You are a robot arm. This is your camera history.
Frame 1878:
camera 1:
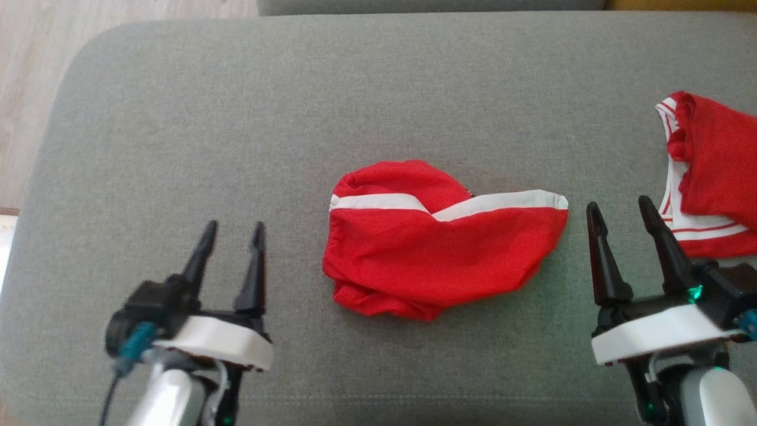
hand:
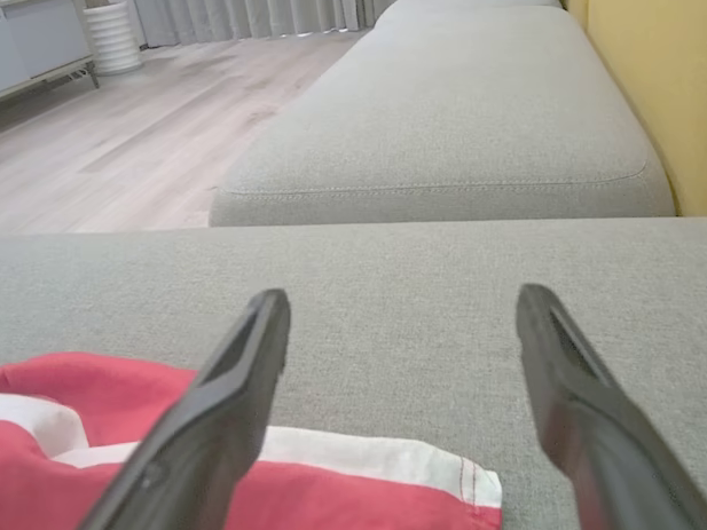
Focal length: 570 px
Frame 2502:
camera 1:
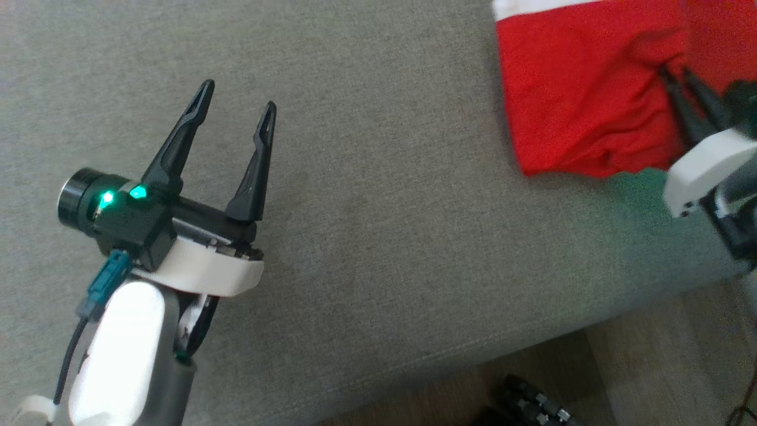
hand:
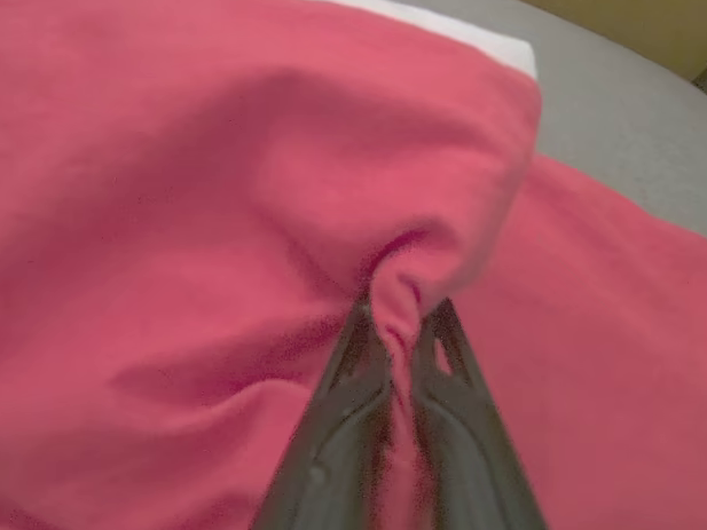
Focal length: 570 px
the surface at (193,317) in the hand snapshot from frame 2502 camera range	0.15 m
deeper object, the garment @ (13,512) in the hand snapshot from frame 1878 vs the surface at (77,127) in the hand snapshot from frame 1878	the surface at (77,127) in the hand snapshot from frame 1878
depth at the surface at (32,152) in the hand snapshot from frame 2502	0.16 m
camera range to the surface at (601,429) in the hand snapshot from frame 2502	0.19 m
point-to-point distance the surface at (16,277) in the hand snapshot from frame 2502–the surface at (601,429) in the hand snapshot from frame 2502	0.18 m
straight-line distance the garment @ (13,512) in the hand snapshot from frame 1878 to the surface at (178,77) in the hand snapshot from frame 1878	3.17 m
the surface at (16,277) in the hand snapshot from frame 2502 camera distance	0.15 m
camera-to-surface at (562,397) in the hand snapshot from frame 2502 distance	0.19 m
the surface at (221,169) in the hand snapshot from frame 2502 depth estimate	0.15 m
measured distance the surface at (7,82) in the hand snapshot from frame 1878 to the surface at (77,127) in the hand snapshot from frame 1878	0.46 m
